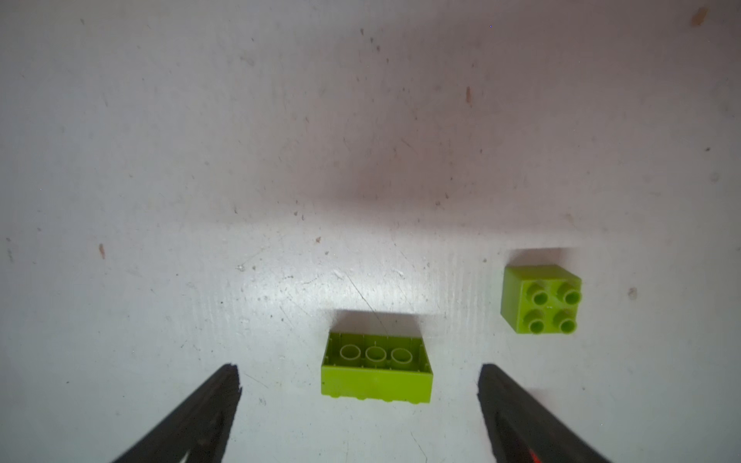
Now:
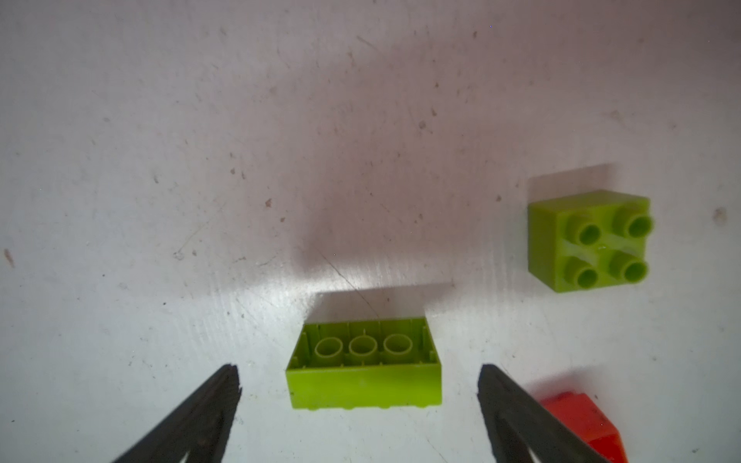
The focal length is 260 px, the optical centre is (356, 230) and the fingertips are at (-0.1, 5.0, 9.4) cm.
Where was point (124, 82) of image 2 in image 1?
[226, 140]
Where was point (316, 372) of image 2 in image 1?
[342, 369]
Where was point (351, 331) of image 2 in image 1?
[365, 342]
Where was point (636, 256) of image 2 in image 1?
[571, 316]
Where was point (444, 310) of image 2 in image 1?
[437, 334]
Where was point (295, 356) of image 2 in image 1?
[326, 356]
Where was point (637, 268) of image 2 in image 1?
[569, 324]
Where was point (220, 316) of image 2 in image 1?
[265, 318]
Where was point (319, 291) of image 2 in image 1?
[345, 309]
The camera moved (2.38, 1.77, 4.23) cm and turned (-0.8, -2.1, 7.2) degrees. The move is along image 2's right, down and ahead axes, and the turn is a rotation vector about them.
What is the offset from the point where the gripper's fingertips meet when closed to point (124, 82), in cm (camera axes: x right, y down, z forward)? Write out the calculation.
Match in image 1: (226, 140)
Lens distortion: small
Corrected for the turn = (226, 140) rotated by (0.8, 2.1, -7.2) degrees = (227, 154)
Parallax in x = 227 - 124 = 103 px
Pixels from centre = 227 - 356 = -129 px
Depth = (focal length * move right - pixels from centre * move ahead) / parallax = (260 * 2.38 - (-129) * 4.23) / 103 = (618.8 - (-545.67)) / 103 = 1164.47 / 103 = 11.3 cm
Right of the camera ≈ -10.1 cm
Down from the camera ≈ -6.1 cm
From the fingertips = (right, down, depth) - fingertips = (-10.1, -6.1, 11.3) - (-0.1, 5.0, 9.4) = (-10.0, -11.1, 1.9) cm
Would the fingertips close on that exact spot? no
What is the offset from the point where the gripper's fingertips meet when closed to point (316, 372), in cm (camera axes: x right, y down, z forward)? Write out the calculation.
Match in image 1: (342, 369)
Lens distortion: small
Corrected for the turn = (342, 369) rotated by (0.8, 2.1, -7.2) degrees = (369, 364)
Parallax in x = 369 - 316 = 53 px
Pixels from centre = 369 - 356 = 13 px
Depth = (focal length * move right - pixels from centre * move ahead) / parallax = (260 * 2.38 - 13 * 4.23) / 53 = (618.8 - 54.99) / 53 = 563.81 / 53 = 10.6 cm
Right of the camera ≈ -1.6 cm
Down from the camera ≈ 5.4 cm
From the fingertips = (right, down, depth) - fingertips = (-1.6, 5.4, 10.6) - (-0.1, 5.0, 9.4) = (-1.5, 0.4, 1.2) cm
Would the fingertips close on that exact spot? maybe
